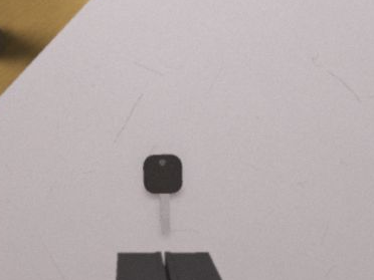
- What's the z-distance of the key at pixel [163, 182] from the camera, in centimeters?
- 24.8 centimeters.
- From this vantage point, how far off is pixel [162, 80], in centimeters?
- 24.3 centimeters.
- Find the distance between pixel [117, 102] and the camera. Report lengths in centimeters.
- 24.3 centimeters.
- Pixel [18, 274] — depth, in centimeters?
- 25.3 centimeters.
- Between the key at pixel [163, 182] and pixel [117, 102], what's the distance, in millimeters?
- 51 millimeters.
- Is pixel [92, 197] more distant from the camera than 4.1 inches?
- Yes.
